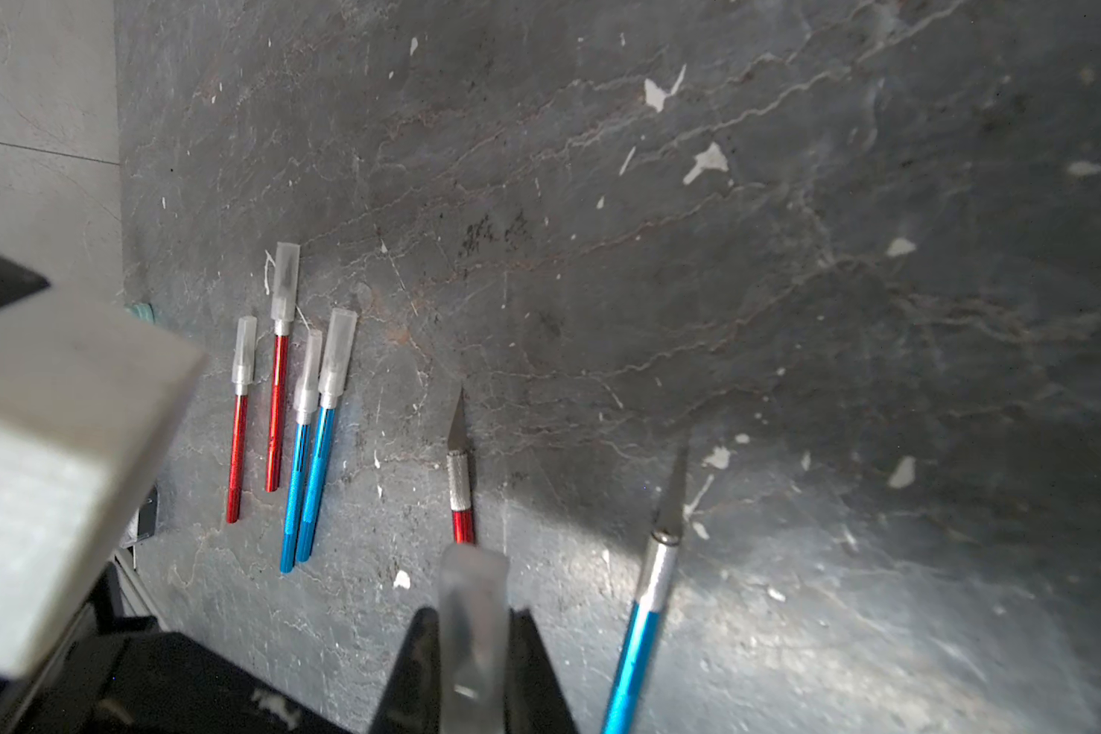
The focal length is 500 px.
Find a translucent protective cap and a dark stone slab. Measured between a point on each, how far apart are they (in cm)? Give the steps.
Translucent protective cap: at (343, 320), depth ≈ 23.9 cm
Dark stone slab: at (933, 279), depth ≈ 10.3 cm
Difference across the image ≈ 15.8 cm
Depth difference = 23.9 − 10.3 = 13.6 cm
Straight-line distance = √(difference across the image² + depth difference²) = √(15.8² + 13.6²) = 20.8 cm
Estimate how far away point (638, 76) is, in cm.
14.3
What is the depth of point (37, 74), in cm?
52.8
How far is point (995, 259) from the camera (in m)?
0.097
